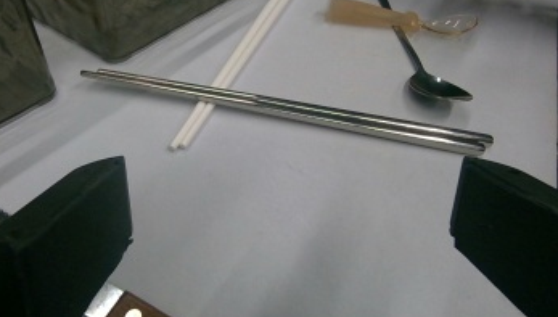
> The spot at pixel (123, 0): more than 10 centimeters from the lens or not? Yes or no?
Yes
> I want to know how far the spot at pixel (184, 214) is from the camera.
16 centimeters
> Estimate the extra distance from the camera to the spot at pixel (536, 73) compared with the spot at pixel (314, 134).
9 centimeters
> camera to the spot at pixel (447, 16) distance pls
32 centimeters
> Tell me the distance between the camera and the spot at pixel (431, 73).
27 centimeters
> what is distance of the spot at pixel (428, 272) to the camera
16 centimeters
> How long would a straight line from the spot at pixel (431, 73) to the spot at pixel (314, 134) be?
13 centimeters
